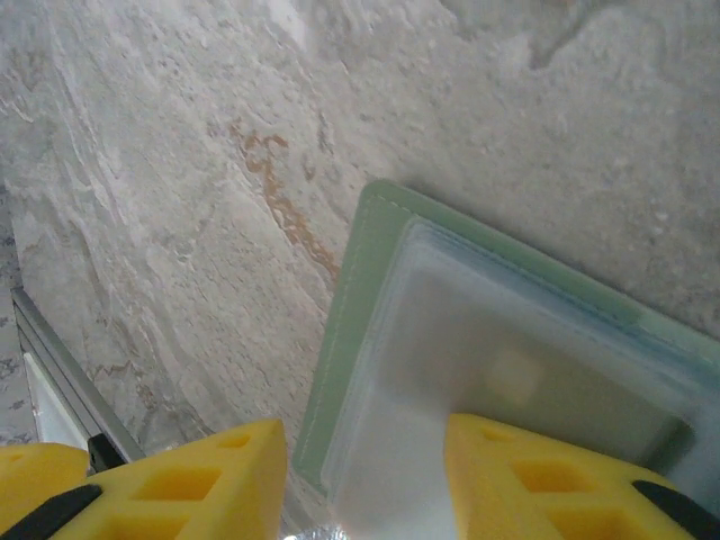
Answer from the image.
I need to know: is the point at (527,39) over 0.19 m from the camera? No.
Which is nearer in depth, the holder near (349,315) or the point at (611,317)? The point at (611,317).
Depth reading at the point at (701,244)? 0.067 m.
whats closer to the camera the frosted sleeve leaf near (411,449) or the point at (470,56) The point at (470,56).
Which sits further from the lens, the point at (358,421) or the point at (413,375)? The point at (358,421).
